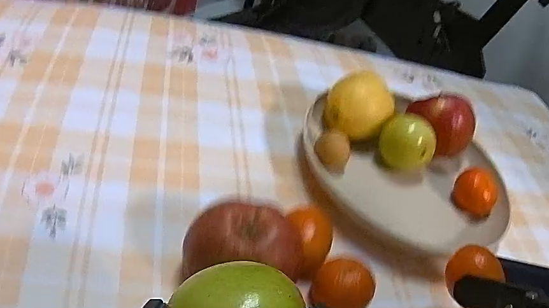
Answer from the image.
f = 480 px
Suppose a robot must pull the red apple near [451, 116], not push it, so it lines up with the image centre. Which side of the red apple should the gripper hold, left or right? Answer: left
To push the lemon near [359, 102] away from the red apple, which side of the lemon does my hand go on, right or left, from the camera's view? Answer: right
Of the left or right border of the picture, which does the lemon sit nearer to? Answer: right
